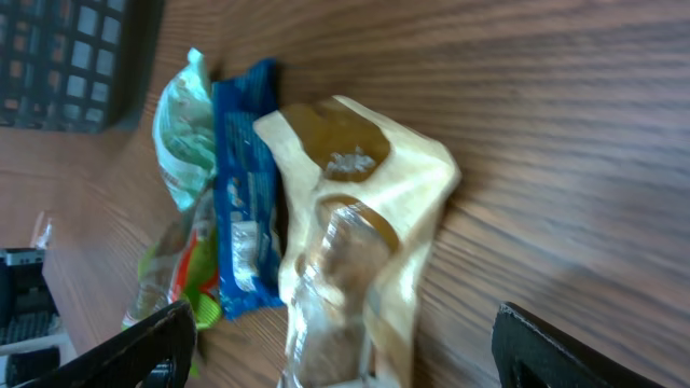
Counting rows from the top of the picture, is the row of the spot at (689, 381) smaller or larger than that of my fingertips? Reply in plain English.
The row number is larger for the spot at (689, 381).
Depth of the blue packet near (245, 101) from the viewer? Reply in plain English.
Roughly 25.8 cm.
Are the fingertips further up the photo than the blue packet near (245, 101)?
No.
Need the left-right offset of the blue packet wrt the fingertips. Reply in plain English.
Approximately 7.3 cm to the left.
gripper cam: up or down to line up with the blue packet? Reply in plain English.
Should be up.
